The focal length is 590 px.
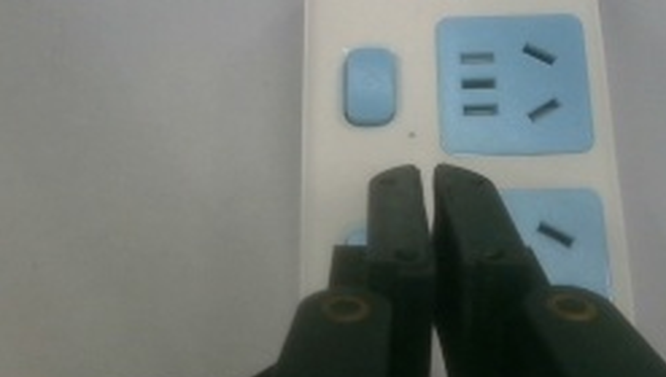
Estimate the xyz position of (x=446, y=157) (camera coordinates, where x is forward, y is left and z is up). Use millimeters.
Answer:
(129, -25, 7)

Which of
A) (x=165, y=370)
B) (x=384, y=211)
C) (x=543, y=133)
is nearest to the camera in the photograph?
(x=384, y=211)

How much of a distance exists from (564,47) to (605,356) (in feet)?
0.301

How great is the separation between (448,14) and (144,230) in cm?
9.8

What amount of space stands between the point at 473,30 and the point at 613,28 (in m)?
0.056

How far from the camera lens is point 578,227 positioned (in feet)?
0.402

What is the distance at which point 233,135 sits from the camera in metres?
0.167

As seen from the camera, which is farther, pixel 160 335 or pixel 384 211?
pixel 160 335

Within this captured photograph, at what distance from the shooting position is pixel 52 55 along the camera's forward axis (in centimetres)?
17.8

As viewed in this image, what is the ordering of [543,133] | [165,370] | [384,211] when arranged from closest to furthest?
[384,211], [543,133], [165,370]

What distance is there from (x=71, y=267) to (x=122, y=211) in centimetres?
2.0

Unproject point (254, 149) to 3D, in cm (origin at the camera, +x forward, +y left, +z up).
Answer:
(16.5, 2.1, 1.1)

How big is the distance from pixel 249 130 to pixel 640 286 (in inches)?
4.45

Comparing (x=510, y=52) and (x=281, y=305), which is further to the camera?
(x=281, y=305)

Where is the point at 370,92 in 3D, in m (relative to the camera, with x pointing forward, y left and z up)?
(0.133, -0.009, 0.022)

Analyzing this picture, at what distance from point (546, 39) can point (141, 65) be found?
11.3cm

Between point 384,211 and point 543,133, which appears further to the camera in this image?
point 543,133

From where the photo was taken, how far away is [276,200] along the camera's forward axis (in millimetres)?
162

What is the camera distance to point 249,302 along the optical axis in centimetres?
15.7

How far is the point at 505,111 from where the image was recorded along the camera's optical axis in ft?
0.426

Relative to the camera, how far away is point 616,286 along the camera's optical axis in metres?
0.119

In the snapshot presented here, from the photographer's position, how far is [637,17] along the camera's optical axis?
6.40 inches

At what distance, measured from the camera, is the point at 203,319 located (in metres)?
0.157
